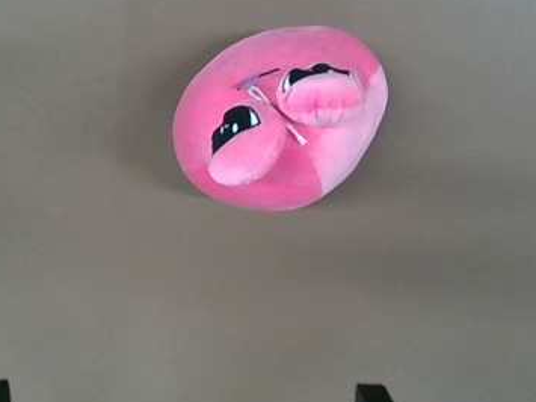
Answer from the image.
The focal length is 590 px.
Q: I'm about to grab the toy near <277, 121>. How wide is it? Report lengths in cm.
A: 17.9 centimetres.
Q: From the camera, how far is the toy near <277, 121>? Report lengths in cm.
A: 38.5 centimetres.
